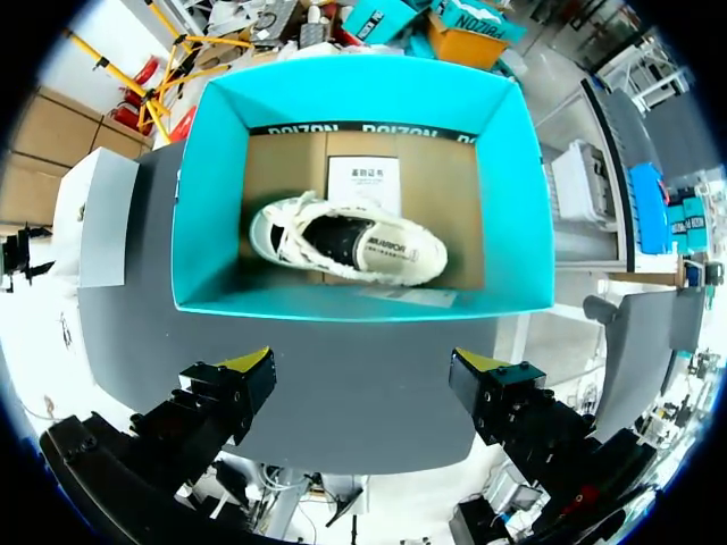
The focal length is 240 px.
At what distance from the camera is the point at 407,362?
35.1 cm

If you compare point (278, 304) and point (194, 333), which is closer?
point (278, 304)

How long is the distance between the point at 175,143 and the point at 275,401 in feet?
1.84

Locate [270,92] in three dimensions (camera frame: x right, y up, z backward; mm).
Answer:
(-124, 236, -240)

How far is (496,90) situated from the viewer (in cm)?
21.2

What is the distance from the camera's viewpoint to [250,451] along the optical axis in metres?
0.35

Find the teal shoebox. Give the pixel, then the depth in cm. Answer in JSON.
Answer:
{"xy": [206, 204], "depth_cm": 24.5}

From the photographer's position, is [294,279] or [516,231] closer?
[516,231]

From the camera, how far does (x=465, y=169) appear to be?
0.34m

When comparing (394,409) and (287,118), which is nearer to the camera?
(287,118)

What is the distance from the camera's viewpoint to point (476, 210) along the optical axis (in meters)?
0.34

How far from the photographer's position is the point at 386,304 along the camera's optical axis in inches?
9.01

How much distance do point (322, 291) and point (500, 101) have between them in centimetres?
36.0

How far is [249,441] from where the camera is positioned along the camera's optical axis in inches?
13.82

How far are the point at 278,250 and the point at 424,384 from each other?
0.30 m

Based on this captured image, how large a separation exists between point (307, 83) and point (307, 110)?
55 mm

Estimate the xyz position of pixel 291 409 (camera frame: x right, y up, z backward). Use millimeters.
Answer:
(-125, -243, -351)

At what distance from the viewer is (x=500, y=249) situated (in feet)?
0.98
